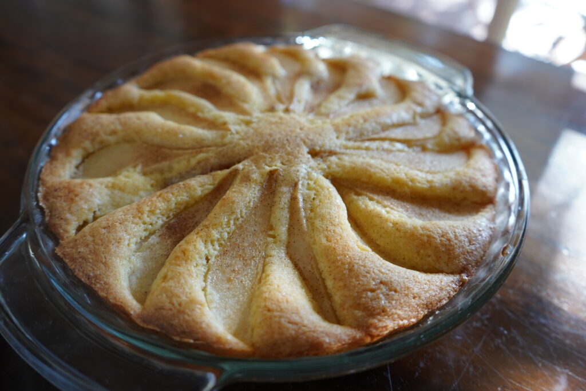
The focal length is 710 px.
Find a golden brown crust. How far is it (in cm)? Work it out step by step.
Pixel: (271, 201)
Edge pixels: (39, 194), (493, 209)
Size in pixels = √((493 - 39)² + (209 - 194)²) = 454 px
Physical size ≈ 22.5 cm
Depth = focal length × physical size / size in pixels = 710 × 22.5 / 454 = 35.2 cm
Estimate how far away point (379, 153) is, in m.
0.37
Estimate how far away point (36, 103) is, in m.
0.47
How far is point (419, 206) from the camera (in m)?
0.35
